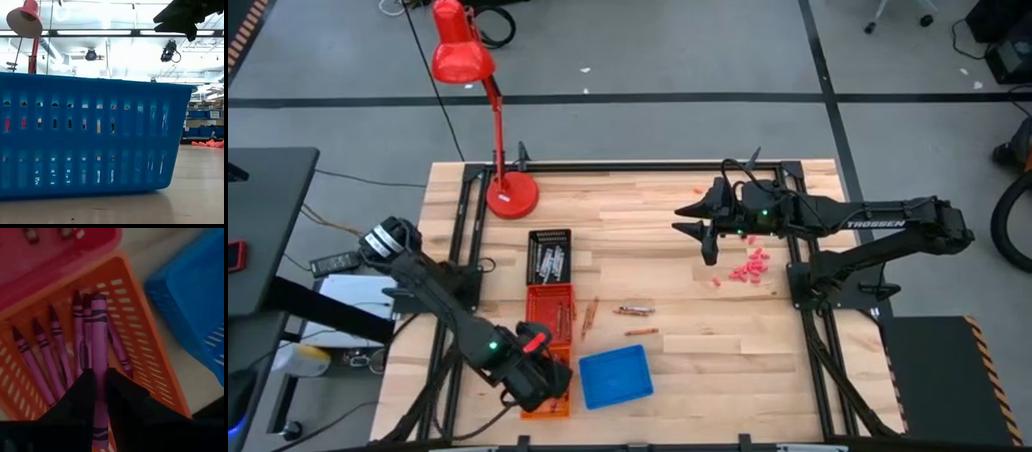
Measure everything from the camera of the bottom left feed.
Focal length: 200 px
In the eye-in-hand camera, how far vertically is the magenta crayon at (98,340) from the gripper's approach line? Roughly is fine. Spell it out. Up by twenty-three millimetres
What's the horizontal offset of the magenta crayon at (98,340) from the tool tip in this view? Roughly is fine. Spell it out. Left by three millimetres
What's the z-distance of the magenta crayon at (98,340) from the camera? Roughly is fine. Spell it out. Ninety-eight millimetres
